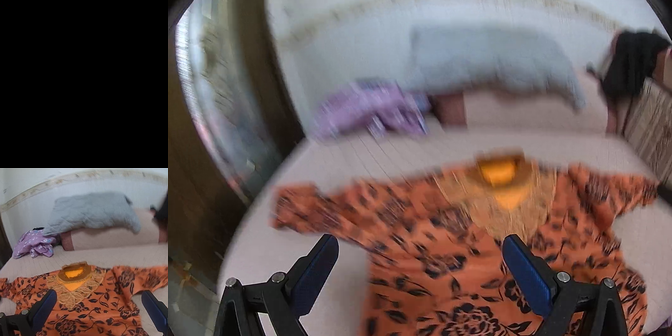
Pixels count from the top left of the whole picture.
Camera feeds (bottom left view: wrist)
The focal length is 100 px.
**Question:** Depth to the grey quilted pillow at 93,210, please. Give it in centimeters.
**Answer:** 61.5 cm.

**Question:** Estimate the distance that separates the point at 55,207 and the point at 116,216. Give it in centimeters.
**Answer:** 48.5 cm.

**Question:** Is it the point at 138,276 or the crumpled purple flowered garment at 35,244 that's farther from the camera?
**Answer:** The crumpled purple flowered garment at 35,244.

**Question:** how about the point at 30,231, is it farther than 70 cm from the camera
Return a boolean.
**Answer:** True

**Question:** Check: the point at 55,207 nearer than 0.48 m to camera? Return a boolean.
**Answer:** False

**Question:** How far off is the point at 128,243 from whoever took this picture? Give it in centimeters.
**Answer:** 67.3 cm.

